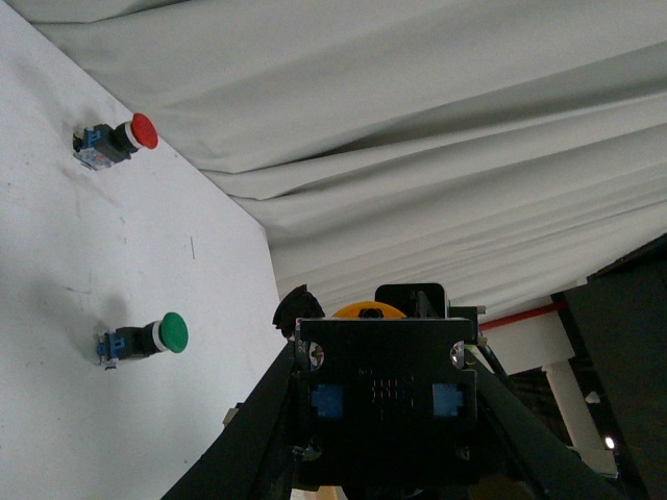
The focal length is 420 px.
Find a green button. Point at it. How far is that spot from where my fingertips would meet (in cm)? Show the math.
Where the fingertips would meet: at (370, 343), depth ~ 10.2 cm
Green button: at (172, 328), depth ~ 37.6 cm
Ahead = object depth - fingertip depth = 37.6 - 10.2 = 27.4 cm
Right of the fingertips ~ -15.5 cm
Down from the fingertips ~ 4.5 cm
Distance = sqrt(ahead**2 + right**2 + down**2) = sqrt(27.4**2 + (-15.5)**2 + 4.5**2) = 31.8 cm
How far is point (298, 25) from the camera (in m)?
0.449
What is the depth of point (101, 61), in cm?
46.4
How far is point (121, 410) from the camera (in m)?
0.384
